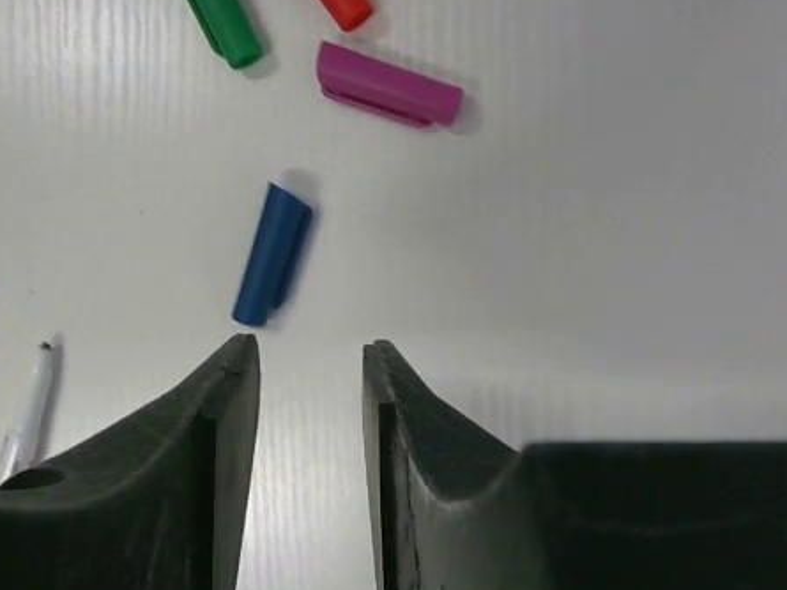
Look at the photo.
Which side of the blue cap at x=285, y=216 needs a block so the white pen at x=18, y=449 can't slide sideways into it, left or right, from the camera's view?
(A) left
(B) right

A

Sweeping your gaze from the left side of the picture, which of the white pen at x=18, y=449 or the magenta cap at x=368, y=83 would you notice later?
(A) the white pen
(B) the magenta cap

B

